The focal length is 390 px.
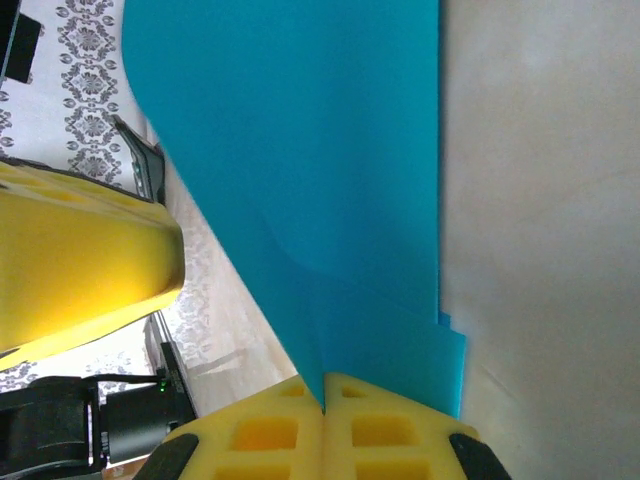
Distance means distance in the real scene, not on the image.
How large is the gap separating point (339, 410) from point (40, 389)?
36.9 centimetres

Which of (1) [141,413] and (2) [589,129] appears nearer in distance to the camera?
(2) [589,129]

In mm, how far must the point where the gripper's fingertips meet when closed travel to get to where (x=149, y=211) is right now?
70

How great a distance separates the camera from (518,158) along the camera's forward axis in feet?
0.198

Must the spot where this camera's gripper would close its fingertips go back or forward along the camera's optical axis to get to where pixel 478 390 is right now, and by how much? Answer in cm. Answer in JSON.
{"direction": "back", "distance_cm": 2.4}

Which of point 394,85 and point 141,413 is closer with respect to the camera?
point 394,85

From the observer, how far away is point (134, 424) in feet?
1.160

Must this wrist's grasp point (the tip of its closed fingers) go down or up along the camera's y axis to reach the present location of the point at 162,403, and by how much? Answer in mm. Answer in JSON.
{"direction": "down", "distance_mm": 115}

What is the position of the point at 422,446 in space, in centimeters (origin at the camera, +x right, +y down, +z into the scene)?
(1.6, 3.1, 6.1)

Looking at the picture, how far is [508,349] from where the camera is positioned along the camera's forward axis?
0.209 feet

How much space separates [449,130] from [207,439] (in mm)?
68

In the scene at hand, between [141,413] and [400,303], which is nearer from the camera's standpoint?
[400,303]

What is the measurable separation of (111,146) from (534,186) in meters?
0.651

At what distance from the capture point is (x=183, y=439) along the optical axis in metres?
0.063

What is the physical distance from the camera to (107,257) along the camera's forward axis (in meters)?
0.087

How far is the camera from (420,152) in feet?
0.258

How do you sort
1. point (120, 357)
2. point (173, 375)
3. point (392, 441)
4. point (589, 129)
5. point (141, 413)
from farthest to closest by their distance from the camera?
point (120, 357)
point (173, 375)
point (141, 413)
point (392, 441)
point (589, 129)

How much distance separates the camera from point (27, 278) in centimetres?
8.0

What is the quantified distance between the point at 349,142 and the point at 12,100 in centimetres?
63.3

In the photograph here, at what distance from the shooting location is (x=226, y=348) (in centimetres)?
22.7

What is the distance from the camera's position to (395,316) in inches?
3.50

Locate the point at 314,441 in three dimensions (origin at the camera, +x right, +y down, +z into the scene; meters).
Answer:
(-0.001, 0.031, 0.062)

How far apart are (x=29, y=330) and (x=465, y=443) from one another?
0.086 metres

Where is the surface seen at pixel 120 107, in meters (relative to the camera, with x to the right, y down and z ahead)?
(-0.300, -0.206, 0.587)

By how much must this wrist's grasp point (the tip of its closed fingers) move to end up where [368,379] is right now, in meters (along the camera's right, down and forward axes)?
(0.011, -0.001, 0.005)

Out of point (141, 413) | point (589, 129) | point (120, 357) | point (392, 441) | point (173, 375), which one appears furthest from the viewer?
point (120, 357)

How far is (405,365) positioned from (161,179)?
0.385 metres
